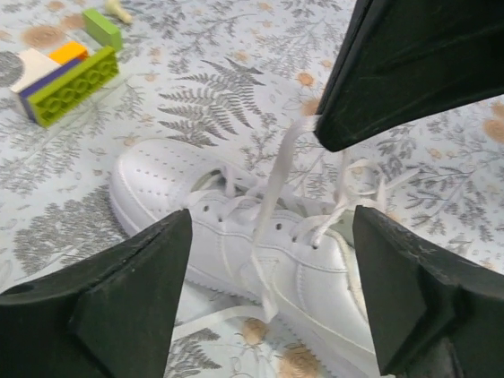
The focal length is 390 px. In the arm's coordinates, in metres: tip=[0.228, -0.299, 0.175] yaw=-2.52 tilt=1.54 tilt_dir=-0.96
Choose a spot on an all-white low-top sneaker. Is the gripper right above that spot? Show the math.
All-white low-top sneaker: at (271, 247)
Spot straight below the gripper: (235, 332)
Offset right in the image ≈ 0.012 m
Offset up in the image ≈ 0.025 m
Image right, in the arm's axes = (cos(yaw), sin(yaw)) = (cos(-2.52), sin(-2.52)) = (-0.813, -0.582)
Image up, in the arm's axes = (-sin(yaw), cos(yaw)) = (0.582, -0.813)
Move = offset right × image right + offset up × image up = 0.012 × (-0.813, -0.582) + 0.025 × (0.582, -0.813) = (0.005, -0.027) m
Target = tip + move = (0.228, -0.299) + (0.005, -0.027) = (0.233, -0.326) m
Length of the move = √(0.005² + (-0.027)²) = 0.027 m
Lined up (within 0.02 m)? 0.027 ≥ 0.02, so no
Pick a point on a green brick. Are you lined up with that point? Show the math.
Green brick: at (102, 30)
Spot straight below the gripper: (235, 332)
Offset right in the image ≈ -0.163 m
Offset up in the image ≈ 0.288 m
Image right, in the arm's axes = (cos(yaw), sin(yaw)) = (cos(-2.52), sin(-2.52)) = (-0.813, -0.582)
Image up, in the arm's axes = (-sin(yaw), cos(yaw)) = (0.582, -0.813)
Move = offset right × image right + offset up × image up = -0.163 × (-0.813, -0.582) + 0.288 × (0.582, -0.813) = (0.300, -0.139) m
Target = tip + move = (0.228, -0.299) + (0.300, -0.139) = (0.528, -0.438) m
Length of the move = √(0.300² + (-0.139)²) = 0.331 m
Lined up (within 0.02 m)? 0.331 ≥ 0.02, so no
